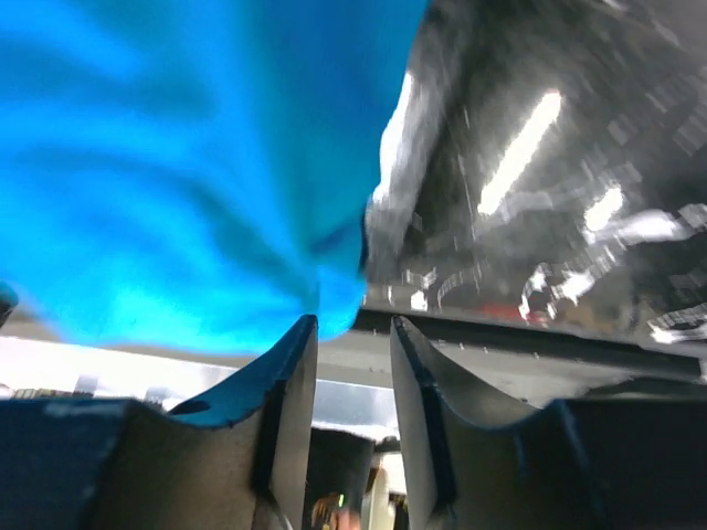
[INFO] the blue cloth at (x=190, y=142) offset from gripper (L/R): Left by 3 centimetres
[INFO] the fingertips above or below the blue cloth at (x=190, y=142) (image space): Below
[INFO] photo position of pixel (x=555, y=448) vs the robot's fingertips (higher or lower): Lower
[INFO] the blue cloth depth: 8 centimetres
